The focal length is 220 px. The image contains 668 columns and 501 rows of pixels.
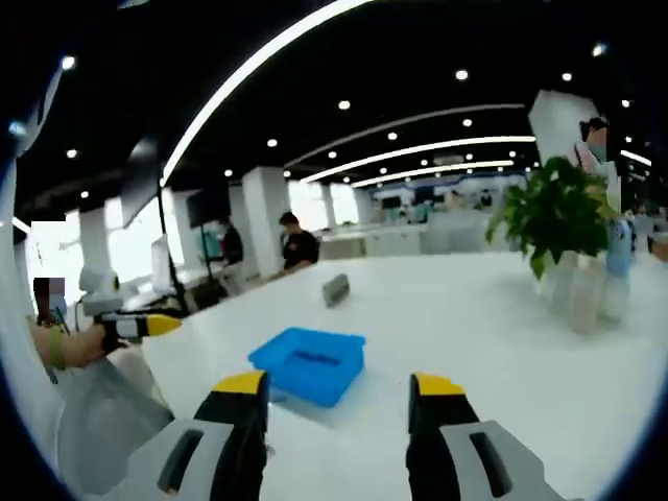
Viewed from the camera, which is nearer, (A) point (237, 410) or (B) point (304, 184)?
(A) point (237, 410)

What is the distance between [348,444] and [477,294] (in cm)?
46.1

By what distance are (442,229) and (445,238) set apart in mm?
78

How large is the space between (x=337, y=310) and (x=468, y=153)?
4803 millimetres

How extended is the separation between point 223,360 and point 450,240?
66.31 inches

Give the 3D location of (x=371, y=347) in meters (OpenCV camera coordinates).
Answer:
(0.059, 0.144, 0.365)

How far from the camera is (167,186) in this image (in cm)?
307.9

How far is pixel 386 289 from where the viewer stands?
2.015 ft

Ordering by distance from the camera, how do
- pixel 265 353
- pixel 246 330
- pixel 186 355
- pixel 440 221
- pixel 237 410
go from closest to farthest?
pixel 237 410 → pixel 265 353 → pixel 186 355 → pixel 246 330 → pixel 440 221

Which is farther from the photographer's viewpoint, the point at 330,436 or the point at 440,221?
the point at 440,221

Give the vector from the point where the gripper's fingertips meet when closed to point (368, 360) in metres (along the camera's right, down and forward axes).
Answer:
(0.046, 0.092, 0.205)

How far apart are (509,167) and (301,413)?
526.4 centimetres

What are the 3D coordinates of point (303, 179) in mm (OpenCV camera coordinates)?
(-756, -1888, 4572)

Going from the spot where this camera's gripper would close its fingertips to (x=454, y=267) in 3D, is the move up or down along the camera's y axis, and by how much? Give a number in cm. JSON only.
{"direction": "up", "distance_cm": 5.2}

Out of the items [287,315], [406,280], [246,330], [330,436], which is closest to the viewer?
[330,436]

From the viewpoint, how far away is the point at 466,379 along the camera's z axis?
0.782 feet

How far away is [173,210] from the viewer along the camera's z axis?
324.3 cm

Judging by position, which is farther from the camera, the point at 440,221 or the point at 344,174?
the point at 344,174

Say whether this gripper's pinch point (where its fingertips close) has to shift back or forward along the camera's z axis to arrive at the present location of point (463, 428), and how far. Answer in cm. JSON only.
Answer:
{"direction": "back", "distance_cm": 7.7}

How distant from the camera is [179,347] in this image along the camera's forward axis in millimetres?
403

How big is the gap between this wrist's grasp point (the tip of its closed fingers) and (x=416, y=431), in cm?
7.2

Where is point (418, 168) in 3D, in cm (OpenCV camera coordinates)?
(172.7, -206.7, 420.8)

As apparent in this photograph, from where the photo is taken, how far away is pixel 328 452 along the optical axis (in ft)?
0.569

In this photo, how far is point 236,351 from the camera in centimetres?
38.9

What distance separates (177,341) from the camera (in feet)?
1.390

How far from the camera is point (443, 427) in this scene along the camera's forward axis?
0.172ft

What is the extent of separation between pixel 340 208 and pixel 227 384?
4767mm
